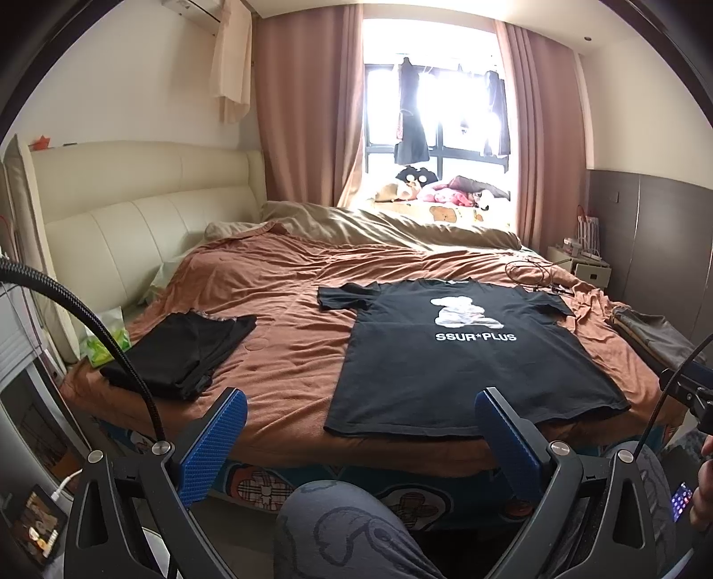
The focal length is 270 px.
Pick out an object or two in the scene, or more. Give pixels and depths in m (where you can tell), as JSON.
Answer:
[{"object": "coiled cable", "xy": [530, 267]}, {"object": "loosely folded black garment", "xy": [183, 352], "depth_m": 0.480}, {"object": "rust-brown bedspread", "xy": [290, 321], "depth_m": 0.677}, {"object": "black T-shirt", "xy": [468, 356], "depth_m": 0.507}, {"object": "green tissue pack", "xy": [105, 343]}]

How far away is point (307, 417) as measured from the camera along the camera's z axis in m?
0.38

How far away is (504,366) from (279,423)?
16.24 inches

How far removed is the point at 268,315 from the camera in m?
0.71

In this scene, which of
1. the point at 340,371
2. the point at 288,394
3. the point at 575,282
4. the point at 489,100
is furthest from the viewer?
the point at 489,100

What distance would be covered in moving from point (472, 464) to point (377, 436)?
142 millimetres

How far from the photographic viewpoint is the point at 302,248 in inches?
46.67

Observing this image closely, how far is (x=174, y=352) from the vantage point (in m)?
0.48

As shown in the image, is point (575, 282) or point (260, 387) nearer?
point (260, 387)

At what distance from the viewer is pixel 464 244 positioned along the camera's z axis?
138.2cm

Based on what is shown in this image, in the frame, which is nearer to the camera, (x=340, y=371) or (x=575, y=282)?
(x=340, y=371)

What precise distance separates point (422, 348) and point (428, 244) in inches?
37.38

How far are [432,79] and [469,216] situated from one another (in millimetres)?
1294

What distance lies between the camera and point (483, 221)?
5.904ft

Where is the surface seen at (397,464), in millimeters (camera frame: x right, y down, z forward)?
(55, 215, 339)

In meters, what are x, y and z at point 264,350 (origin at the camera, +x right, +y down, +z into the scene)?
(-0.198, 0.085, 0.556)

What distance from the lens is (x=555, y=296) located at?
2.627ft

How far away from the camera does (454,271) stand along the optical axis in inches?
38.55
